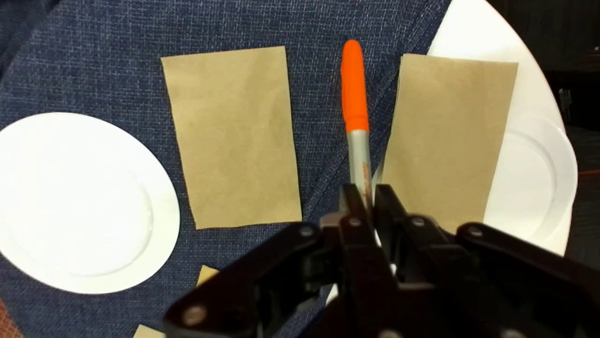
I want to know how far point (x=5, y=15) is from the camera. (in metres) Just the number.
0.282
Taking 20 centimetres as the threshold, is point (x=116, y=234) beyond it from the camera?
Yes
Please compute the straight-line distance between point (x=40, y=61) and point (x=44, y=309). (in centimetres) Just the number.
25.6
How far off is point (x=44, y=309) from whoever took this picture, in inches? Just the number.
14.4
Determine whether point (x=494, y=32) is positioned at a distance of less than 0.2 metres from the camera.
No
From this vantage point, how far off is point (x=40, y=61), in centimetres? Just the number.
29.3
